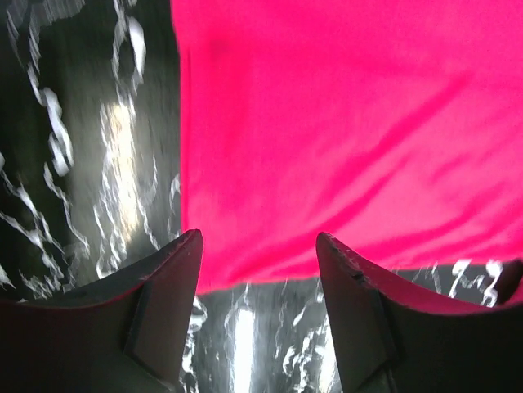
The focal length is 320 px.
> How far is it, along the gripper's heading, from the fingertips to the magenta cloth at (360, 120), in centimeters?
13.3 cm along the approach axis.
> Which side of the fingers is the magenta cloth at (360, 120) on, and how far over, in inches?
Roughly 3.1 in right for the magenta cloth at (360, 120).
